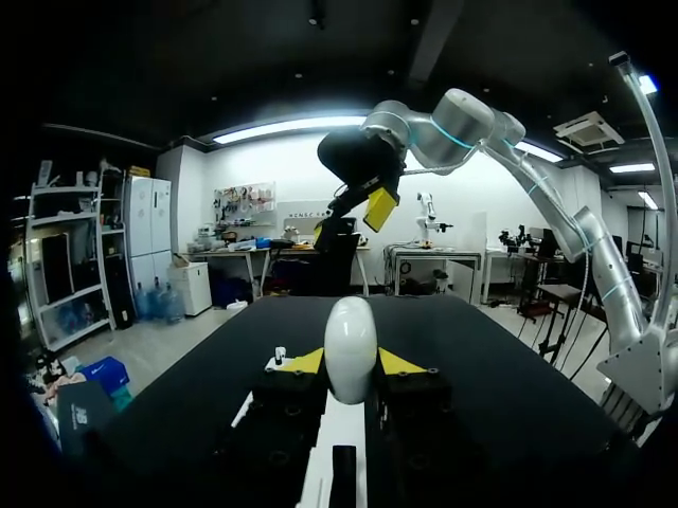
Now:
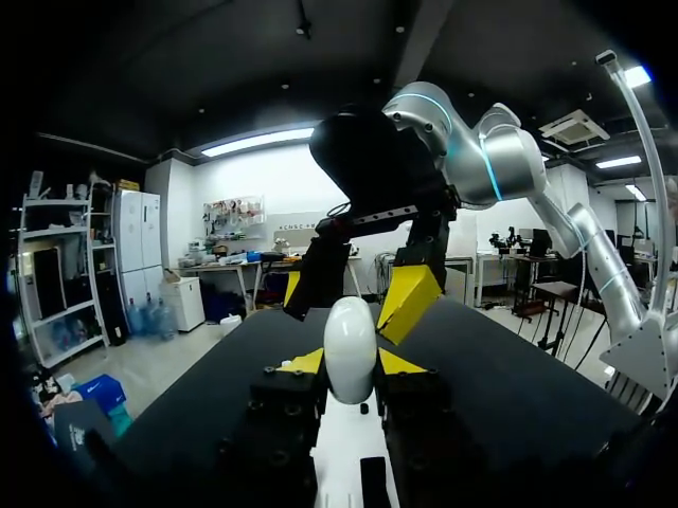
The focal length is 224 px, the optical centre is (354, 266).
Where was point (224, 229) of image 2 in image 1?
[234, 215]
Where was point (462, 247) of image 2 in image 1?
[471, 242]
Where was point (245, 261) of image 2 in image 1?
[254, 248]
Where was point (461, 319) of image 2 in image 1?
[462, 318]
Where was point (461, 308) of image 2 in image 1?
[464, 306]
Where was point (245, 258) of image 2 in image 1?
[254, 245]
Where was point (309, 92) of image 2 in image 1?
[322, 82]
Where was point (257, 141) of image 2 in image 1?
[270, 129]
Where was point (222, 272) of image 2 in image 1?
[231, 258]
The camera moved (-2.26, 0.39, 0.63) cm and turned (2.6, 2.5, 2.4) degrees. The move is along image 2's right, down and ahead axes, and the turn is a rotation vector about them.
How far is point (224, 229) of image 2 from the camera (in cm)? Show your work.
Same point in image 1: (234, 215)
Lens distortion: too large to triangulate
Estimated depth ≈ 306.6 cm
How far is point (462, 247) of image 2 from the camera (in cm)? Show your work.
Same point in image 1: (471, 242)
Lens distortion: too large to triangulate
Estimated depth ≈ 288.6 cm
